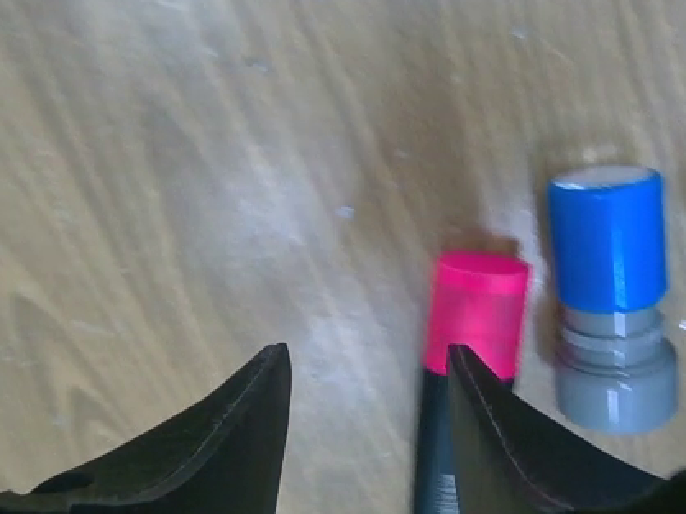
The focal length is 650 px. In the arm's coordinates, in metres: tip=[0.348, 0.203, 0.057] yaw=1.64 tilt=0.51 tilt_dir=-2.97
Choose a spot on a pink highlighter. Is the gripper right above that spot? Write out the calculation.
Pink highlighter: at (480, 288)
Where the gripper would land: (378, 289)
Offset right in the picture: about 0.028 m
Offset up in the picture: about 0.007 m
Picture right, in the arm's axes = (cos(yaw), sin(yaw)) = (cos(1.64), sin(1.64)) = (-0.069, 0.998)
Picture up, in the arm's axes = (-sin(yaw), cos(yaw)) = (-0.998, -0.069)
Move = offset right * picture right + offset up * picture up = 0.028 * (-0.069, 0.998) + 0.007 * (-0.998, -0.069) = (-0.009, 0.027) m
Goal = tip + move = (0.348, 0.203) + (-0.009, 0.027) = (0.339, 0.230) m
Distance to move = sqrt((-0.009)^2 + 0.027^2) = 0.028 m
Lined up (within 0.02 m)? 0.028 >= 0.02, so no
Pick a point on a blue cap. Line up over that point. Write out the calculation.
Blue cap: at (608, 209)
Where the gripper would land: (378, 289)
Offset right in the picture: about 0.055 m
Offset up in the picture: about 0.032 m
Picture right, in the arm's axes = (cos(yaw), sin(yaw)) = (cos(1.64), sin(1.64)) = (-0.069, 0.998)
Picture up, in the arm's axes = (-sin(yaw), cos(yaw)) = (-0.998, -0.069)
Move = offset right * picture right + offset up * picture up = 0.055 * (-0.069, 0.998) + 0.032 * (-0.998, -0.069) = (-0.036, 0.053) m
Goal = tip + move = (0.348, 0.203) + (-0.036, 0.053) = (0.312, 0.256) m
Distance to move = sqrt((-0.036)^2 + 0.053^2) = 0.064 m
Lined up already (within 0.02 m)? 0.064 >= 0.02, so no
